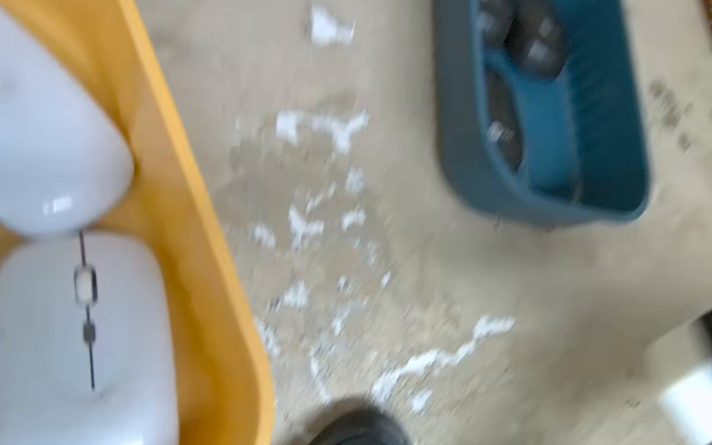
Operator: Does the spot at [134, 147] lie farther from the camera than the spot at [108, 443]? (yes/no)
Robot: yes
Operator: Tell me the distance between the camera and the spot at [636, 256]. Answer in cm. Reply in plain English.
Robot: About 41.5 cm from the camera.
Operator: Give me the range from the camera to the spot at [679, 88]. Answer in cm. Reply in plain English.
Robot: I'd say 51.8 cm.
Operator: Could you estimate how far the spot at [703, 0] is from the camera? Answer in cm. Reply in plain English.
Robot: Its depth is about 66.6 cm.
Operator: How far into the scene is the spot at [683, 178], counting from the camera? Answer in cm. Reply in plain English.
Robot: 47.7 cm.
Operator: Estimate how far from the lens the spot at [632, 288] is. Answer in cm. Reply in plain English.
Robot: 40.0 cm.
